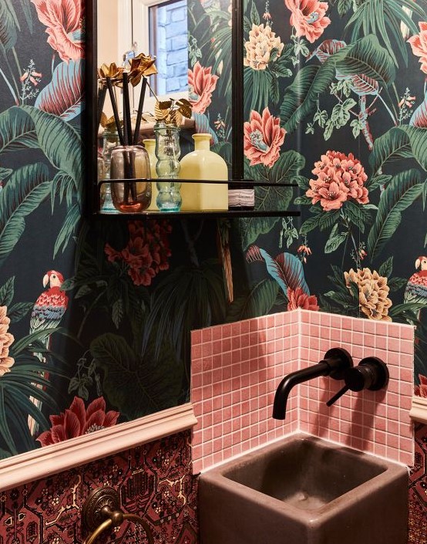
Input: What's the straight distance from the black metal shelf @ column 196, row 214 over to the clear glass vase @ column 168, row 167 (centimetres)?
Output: About 11.6 cm apart.
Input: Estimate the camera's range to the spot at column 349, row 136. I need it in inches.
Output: The spot at column 349, row 136 sits about 79.8 in away.
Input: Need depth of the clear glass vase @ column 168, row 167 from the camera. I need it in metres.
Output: Depth: 1.767 m.
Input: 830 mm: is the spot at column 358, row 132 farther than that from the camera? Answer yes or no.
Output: yes
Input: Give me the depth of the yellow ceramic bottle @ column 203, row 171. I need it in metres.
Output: 1.793 m, roughly.
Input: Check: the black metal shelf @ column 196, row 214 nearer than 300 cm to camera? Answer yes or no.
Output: yes
